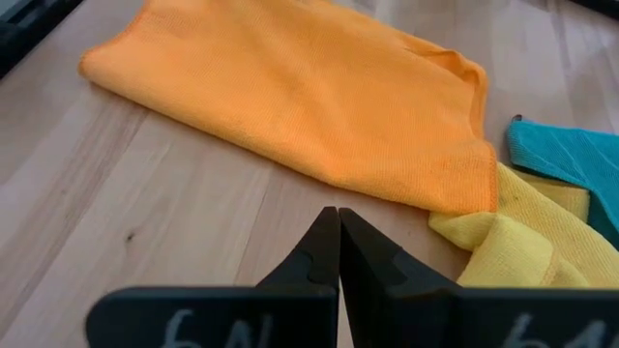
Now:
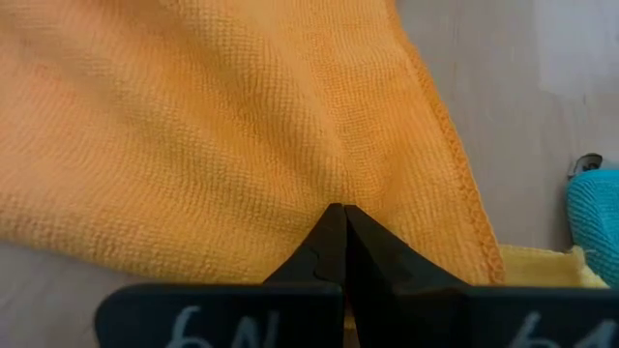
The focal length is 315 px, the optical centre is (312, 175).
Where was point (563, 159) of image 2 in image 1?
[506, 118]
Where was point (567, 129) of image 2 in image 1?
[508, 106]
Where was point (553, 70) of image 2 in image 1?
[502, 79]
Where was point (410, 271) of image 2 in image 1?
on the gripper
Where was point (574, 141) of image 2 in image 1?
[512, 111]
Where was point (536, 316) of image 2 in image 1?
on the gripper
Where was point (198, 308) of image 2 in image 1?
on the gripper
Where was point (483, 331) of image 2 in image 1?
on the gripper
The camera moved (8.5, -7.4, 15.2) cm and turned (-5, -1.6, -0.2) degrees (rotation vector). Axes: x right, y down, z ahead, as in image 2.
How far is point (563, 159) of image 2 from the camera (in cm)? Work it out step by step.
Match in image 1: (506, 118)
Lens distortion: small
With the camera's turn undone = (506, 118) rotated by (5, 1.6, 0.2) degrees = (523, 88)
Parallax in y = 88 - 159 = -71 px
Pixels from centre = 88 - 175 = -87 px
Depth = (focal length × move down - pixels from centre × move ahead) / parallax = (315 × (-7.4) - (-87) × 15.2) / (-71) = (-2331 - (-1322.4)) / (-71) = -1008.6 / (-71) = 14.2 cm
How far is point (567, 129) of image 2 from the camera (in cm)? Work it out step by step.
Match in image 1: (508, 106)
Lens distortion: small
With the camera's turn undone = (508, 106) rotated by (5, 1.6, 0.2) degrees = (526, 76)
Parallax in y = 76 - 129 = -53 px
Pixels from centre = 76 - 175 = -99 px
Depth = (focal length × move down - pixels from centre × move ahead) / parallax = (315 × (-7.4) - (-99) × 15.2) / (-53) = (-2331 - (-1504.8)) / (-53) = -826.2 / (-53) = 15.6 cm
